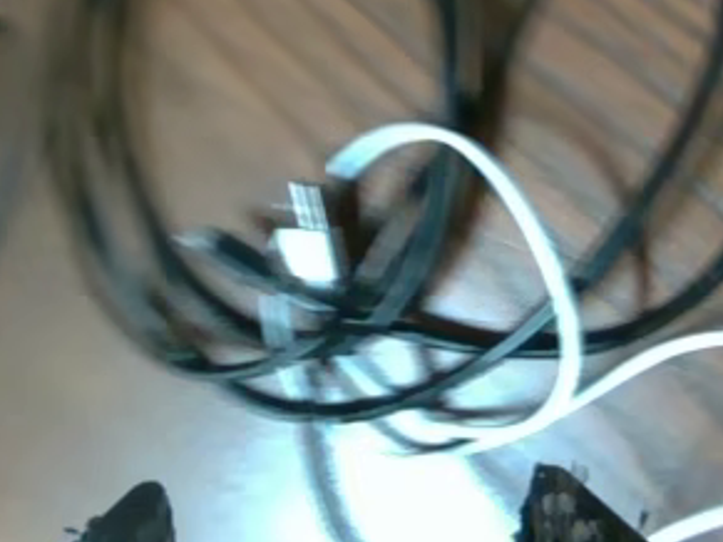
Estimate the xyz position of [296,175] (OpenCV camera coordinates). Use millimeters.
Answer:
(-18, -27, 224)

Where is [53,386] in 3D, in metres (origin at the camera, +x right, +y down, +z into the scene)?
(-0.108, 0.041, 0.278)

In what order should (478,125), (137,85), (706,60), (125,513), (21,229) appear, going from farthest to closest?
(21,229), (137,85), (478,125), (706,60), (125,513)

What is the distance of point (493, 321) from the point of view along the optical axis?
20.1 cm

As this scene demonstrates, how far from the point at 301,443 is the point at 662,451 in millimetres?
97

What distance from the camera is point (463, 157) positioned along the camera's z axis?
0.646ft

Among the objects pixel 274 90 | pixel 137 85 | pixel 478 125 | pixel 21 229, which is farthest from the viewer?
pixel 21 229

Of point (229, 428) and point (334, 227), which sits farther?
point (229, 428)

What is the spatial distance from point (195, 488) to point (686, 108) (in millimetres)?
177

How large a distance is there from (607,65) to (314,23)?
79mm

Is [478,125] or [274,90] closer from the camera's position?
[478,125]

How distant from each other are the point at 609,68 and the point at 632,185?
27 mm

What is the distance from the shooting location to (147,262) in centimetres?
25.3

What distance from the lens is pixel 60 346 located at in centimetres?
27.5

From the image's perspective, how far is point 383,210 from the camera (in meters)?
0.213

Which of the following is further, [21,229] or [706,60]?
[21,229]

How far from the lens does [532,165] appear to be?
0.193 m

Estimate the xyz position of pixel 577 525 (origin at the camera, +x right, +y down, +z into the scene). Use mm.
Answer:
(21, 25, 80)

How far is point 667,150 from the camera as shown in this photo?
0.179 m

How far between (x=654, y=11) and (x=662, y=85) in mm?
16

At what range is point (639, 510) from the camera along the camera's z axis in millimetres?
188

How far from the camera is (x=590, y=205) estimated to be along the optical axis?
0.188 m

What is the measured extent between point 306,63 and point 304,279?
0.194 ft
